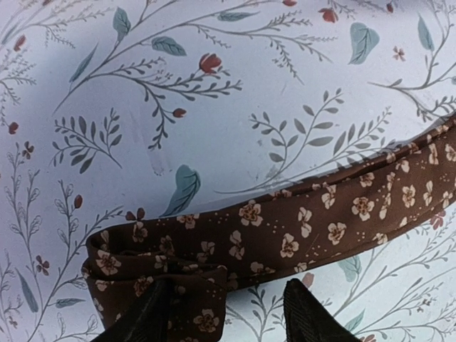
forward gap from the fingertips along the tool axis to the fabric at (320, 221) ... 20 millimetres.
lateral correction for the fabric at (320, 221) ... Right.
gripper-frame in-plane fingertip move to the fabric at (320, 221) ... 43 millimetres to the right, then 21 millimetres up.
